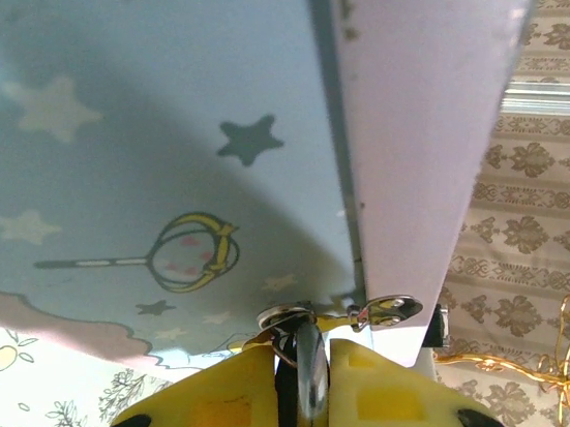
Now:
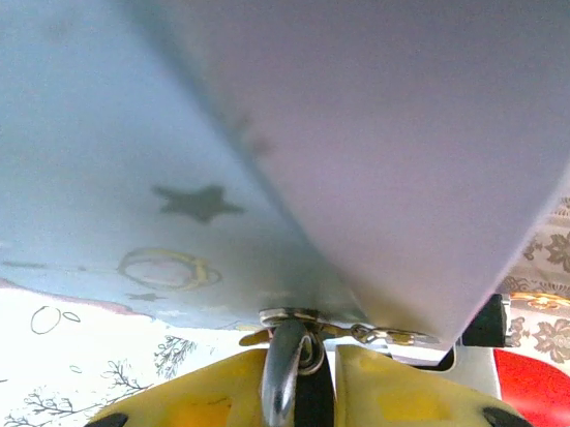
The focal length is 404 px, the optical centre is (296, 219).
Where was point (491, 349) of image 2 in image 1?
hidden
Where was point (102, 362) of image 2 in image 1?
[49, 401]
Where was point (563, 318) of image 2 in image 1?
[512, 381]
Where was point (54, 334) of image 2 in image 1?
[7, 373]
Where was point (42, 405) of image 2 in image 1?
out of view
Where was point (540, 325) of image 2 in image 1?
[492, 388]
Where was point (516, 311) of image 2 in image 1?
[469, 374]
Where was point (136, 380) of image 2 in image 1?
[79, 423]
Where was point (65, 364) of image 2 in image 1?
[14, 401]
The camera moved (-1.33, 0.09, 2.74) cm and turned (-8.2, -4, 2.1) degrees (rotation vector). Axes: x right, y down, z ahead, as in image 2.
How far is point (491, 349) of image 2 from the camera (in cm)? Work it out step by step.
In image 1: hidden, so can't triangulate
Depth: about 17.5 cm
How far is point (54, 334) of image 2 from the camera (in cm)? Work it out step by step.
In image 1: (7, 373)
Lens distortion: small
Corrected for the turn = (7, 373) rotated by (8.2, 4, -2.1) degrees = (63, 314)
Shift in y = 314 - 334 = -20 px
Pixels from centre = 314 - 219 = 95 px
Depth = (focal length * move down - pixels from centre * move ahead) / shift = (404 * 0.09 - 95 * 2.74) / (-20) = (36.36 - 260.3) / (-20) = -223.94 / (-20) = 11.2 cm
